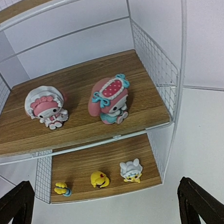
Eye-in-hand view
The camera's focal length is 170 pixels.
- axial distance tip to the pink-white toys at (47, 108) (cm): 12
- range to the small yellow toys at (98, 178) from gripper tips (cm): 28
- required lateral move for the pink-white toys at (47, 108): left
